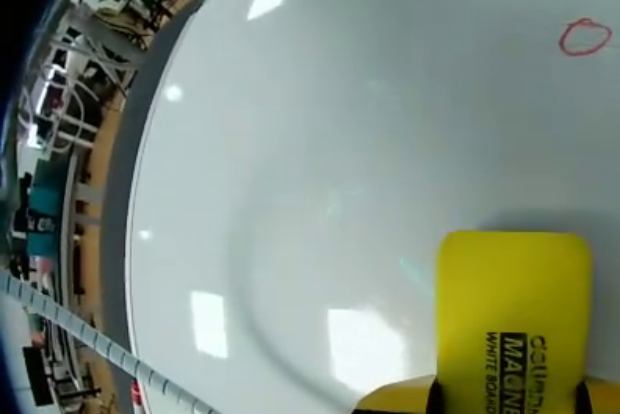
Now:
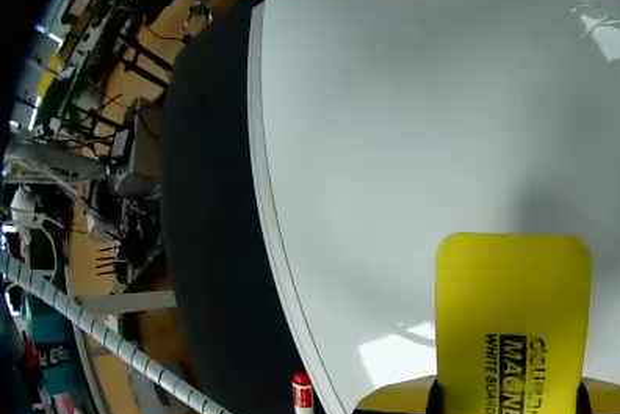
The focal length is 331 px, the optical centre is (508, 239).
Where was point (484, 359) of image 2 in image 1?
moved
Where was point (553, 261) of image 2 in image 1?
moved
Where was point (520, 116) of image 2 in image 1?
[246, 287]
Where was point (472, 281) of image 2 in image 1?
moved
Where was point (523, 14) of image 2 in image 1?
[313, 115]
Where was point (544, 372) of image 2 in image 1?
moved
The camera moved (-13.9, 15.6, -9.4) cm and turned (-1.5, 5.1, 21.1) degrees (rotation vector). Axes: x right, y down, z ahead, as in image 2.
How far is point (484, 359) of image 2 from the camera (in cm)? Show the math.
Same point in image 1: it moved, so can't triangulate
Depth ≈ 9.8 cm
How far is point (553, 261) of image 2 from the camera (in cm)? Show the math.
Same point in image 1: it moved, so can't triangulate
Depth ≈ 9.9 cm
